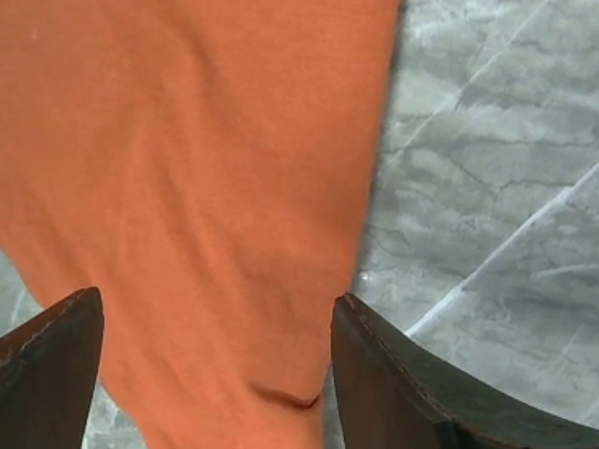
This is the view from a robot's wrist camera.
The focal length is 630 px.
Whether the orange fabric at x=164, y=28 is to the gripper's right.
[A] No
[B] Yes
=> [A]
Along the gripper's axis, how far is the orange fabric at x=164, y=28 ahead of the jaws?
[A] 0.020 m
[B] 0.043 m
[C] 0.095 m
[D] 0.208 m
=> [C]
